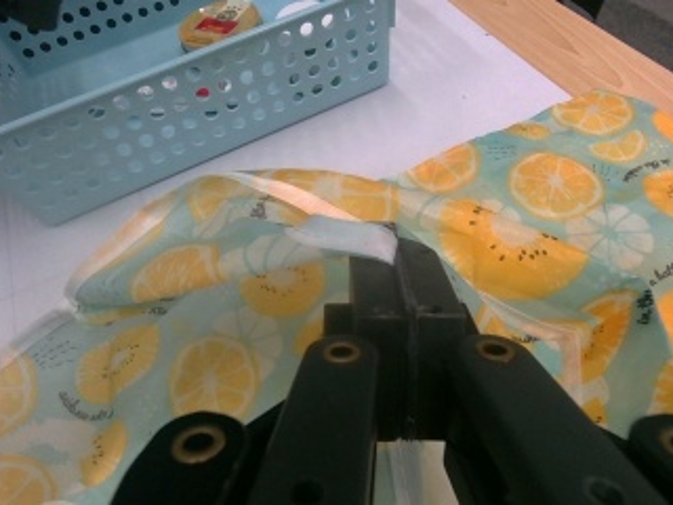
### Camera distance of pixel (89, 112), in cm? Roughly is fine.
26

### distance camera the lemon-print fabric bag at (554, 211)
In cm, please. Roughly is fine.
26

### Tell me how far into the scene pixel (510, 112) sits, measured from the camera. In cm, please. Roughly is fine.
32

### Tell me how far into the scene pixel (518, 209) sits, measured from the camera. In cm, please. Roughly is fine.
27

### What's the depth to pixel (215, 120), in cm? Roughly is fine.
30

